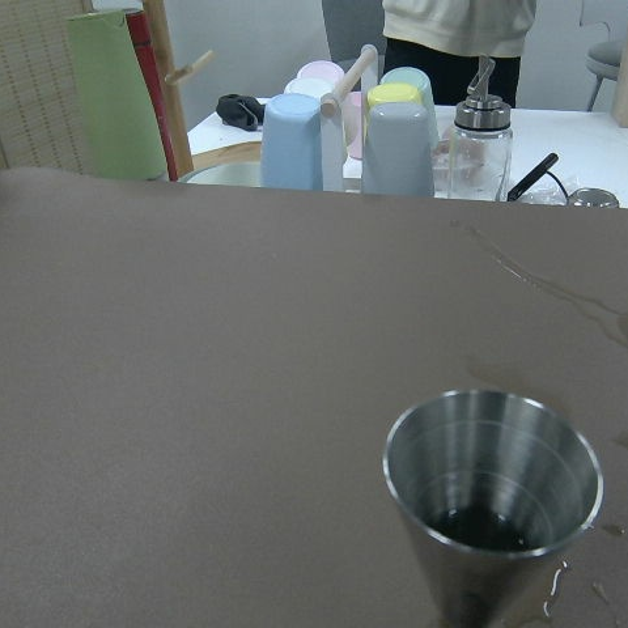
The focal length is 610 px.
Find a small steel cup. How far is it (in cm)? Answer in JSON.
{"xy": [493, 480], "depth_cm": 15.7}
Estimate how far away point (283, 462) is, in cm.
28.4
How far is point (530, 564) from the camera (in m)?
0.119
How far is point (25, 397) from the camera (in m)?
0.318
